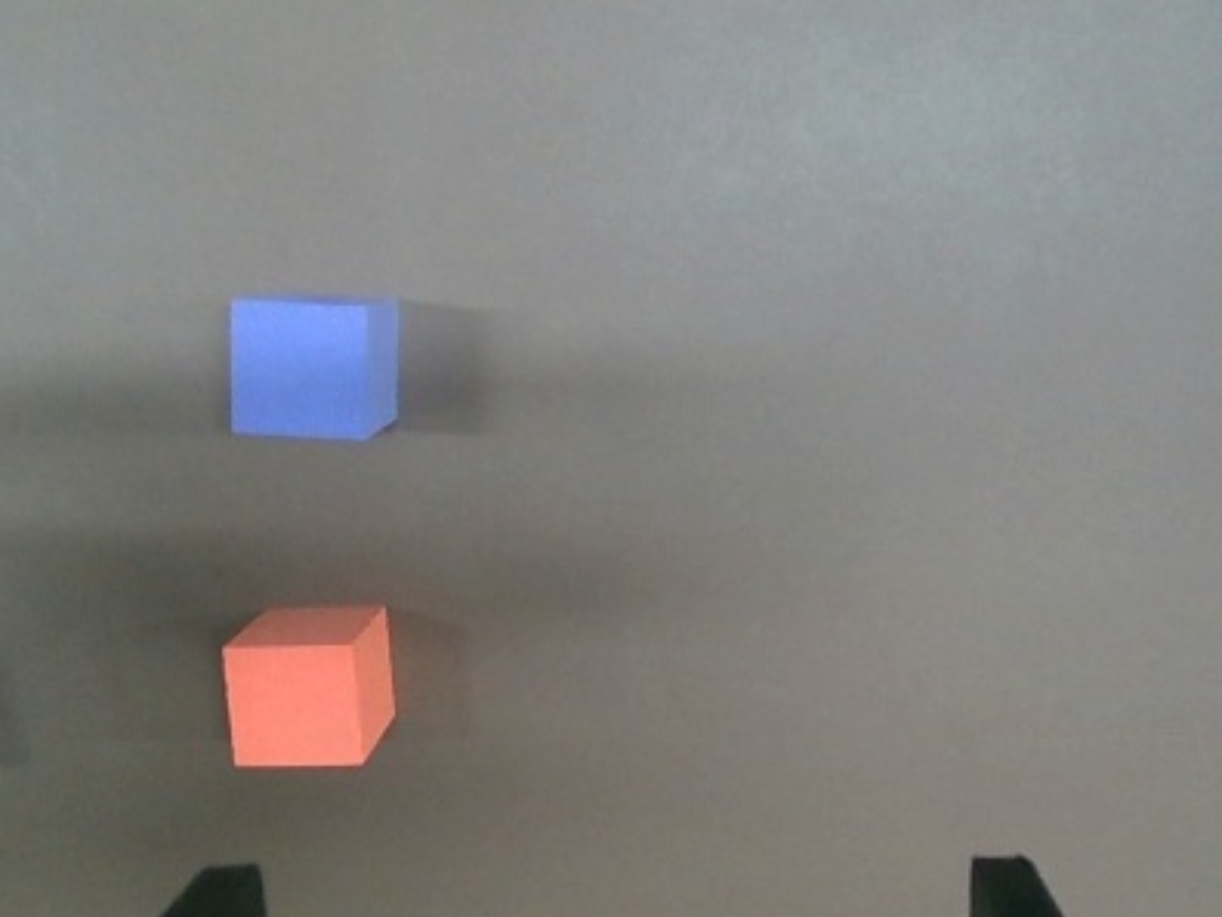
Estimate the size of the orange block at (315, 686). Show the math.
Physical span ≈ 7.5 cm
Edge pixels: (231, 689), (391, 684)
Span in the image = √((391 - 231)² + (689 - 684)²) = 160 px
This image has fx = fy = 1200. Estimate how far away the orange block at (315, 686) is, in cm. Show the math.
Depth = focal length × physical span / span in the image = 1200 × 7.5 / 160 = 56.2 cm
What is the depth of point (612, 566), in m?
0.603
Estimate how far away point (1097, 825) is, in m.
0.626
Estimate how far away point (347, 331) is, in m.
0.517
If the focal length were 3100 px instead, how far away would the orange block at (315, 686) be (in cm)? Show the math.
Depth = focal length × physical span / span in the image = 3100 × 7.5 / 160 = 145.3 cm
